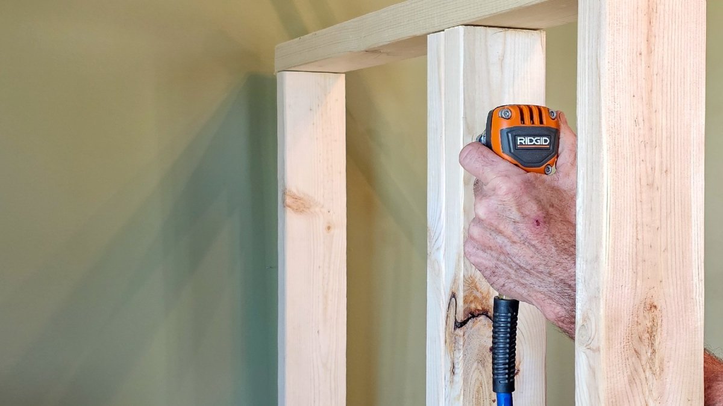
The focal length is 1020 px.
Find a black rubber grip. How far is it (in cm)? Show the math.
Location: (503, 344)
Edge pixels: (502, 392), (505, 299)
Size in pixels = √((505 - 502)² + (392 - 299)²) = 93 px
Physical size ≈ 8.5 cm
Distance from the camera = focal length × physical size / size in pixels = 1020 × 8.5 / 93 = 93.2 cm
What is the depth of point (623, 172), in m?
0.78
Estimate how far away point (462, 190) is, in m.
0.97
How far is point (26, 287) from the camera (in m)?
1.30
